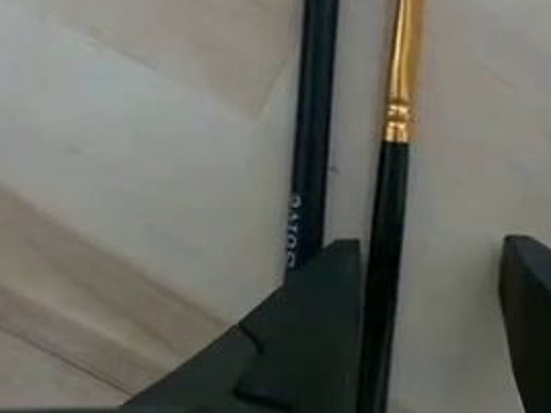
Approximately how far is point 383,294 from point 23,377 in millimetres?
62

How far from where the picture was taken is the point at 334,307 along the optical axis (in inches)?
3.17

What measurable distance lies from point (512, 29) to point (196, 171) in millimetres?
56

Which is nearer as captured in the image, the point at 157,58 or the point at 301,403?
the point at 301,403

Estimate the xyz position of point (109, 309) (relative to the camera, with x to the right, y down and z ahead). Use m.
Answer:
(-0.027, 0.017, 0.117)

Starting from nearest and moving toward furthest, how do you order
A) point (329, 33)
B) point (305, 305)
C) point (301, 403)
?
1. point (301, 403)
2. point (305, 305)
3. point (329, 33)

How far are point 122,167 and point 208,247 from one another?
0.019m

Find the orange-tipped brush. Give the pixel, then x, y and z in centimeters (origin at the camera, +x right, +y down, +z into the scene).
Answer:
(397, 105), at (1.9, -1.6, 10.4)

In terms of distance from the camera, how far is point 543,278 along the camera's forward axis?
0.282 ft

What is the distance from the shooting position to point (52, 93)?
0.373 feet

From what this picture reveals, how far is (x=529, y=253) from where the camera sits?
9.6cm

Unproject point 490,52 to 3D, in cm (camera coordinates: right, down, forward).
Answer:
(3.4, -2.4, 10.1)

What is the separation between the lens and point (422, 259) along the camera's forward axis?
10.8cm

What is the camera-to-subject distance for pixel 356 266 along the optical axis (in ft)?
0.313

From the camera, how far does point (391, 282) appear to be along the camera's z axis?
0.355ft

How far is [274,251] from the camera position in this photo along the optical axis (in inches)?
4.40

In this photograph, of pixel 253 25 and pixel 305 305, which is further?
pixel 253 25

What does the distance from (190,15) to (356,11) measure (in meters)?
0.026

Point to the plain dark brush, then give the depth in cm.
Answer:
(319,66), 10.5 cm
